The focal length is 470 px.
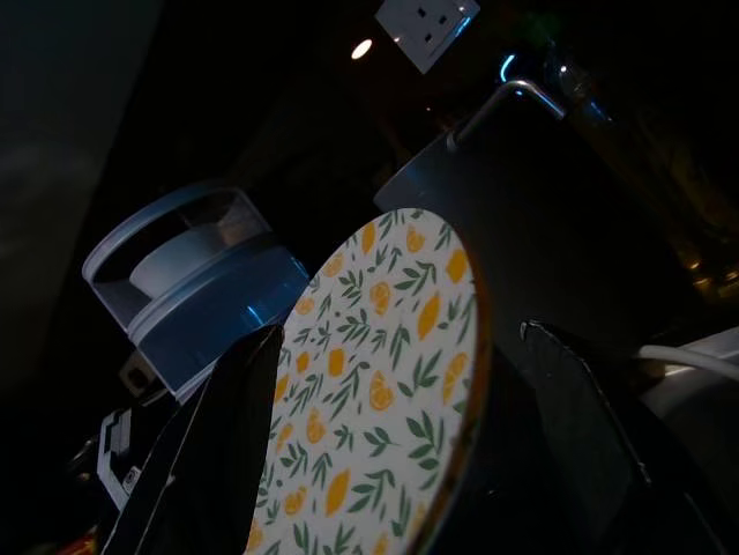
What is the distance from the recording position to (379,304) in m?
0.210

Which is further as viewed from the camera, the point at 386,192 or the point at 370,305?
the point at 386,192

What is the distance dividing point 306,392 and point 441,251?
0.093m

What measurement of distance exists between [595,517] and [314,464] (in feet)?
0.421

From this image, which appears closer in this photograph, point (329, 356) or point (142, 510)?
point (142, 510)

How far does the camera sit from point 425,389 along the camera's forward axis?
164 mm

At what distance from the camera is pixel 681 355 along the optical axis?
14.22 inches

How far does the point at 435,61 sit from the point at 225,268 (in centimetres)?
29.4

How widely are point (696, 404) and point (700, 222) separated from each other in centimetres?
13.8

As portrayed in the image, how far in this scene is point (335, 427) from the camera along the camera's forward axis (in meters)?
0.188

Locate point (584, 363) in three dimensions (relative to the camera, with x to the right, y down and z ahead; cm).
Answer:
(4.0, 1.7, 8.7)

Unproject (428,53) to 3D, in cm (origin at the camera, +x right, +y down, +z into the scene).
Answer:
(6.0, -21.7, 46.7)

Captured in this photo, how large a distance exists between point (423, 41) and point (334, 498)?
43.6cm

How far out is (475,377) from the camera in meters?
0.178

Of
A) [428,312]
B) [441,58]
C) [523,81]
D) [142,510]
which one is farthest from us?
[441,58]

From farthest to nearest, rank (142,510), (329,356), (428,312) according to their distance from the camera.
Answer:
1. (329,356)
2. (428,312)
3. (142,510)

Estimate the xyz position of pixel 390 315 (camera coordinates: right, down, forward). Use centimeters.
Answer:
(0.9, 1.9, 20.0)

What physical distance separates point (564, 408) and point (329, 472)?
0.360 feet

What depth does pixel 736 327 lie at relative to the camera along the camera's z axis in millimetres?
352

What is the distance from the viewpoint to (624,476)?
0.069m

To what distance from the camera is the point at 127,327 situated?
0.464 meters

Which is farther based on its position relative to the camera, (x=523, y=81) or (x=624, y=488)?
(x=523, y=81)

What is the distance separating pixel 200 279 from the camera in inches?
17.73
